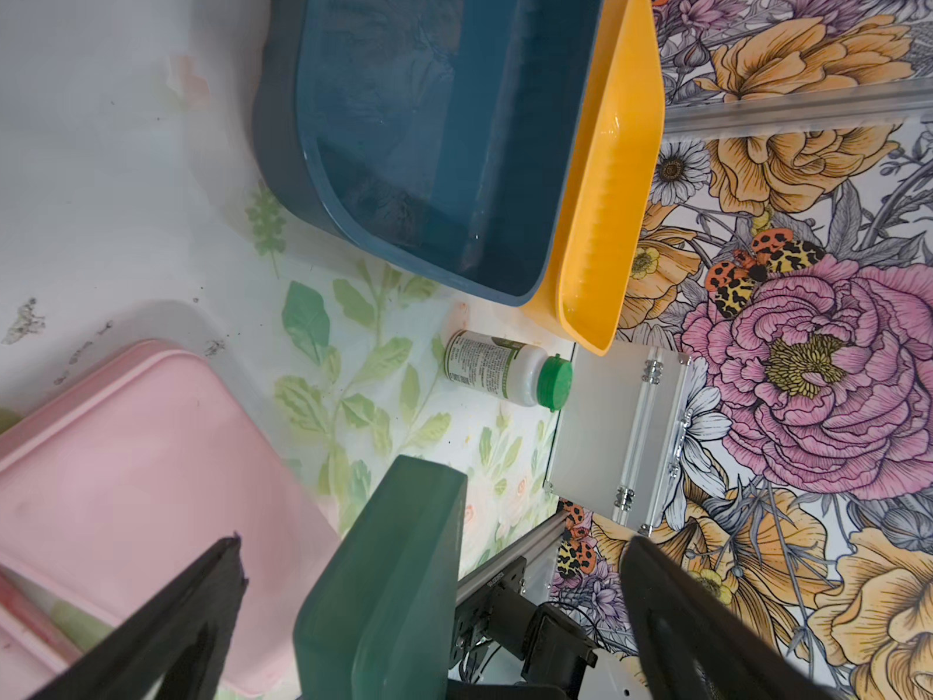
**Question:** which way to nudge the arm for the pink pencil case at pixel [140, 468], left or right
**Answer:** left

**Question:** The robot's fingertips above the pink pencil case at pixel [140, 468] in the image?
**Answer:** no

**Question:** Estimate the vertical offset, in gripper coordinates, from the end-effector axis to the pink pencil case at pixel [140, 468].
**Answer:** 2.5 cm down

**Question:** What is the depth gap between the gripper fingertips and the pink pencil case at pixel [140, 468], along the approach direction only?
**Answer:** around 5.5 cm

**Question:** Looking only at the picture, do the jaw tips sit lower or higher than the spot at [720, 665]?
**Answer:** higher

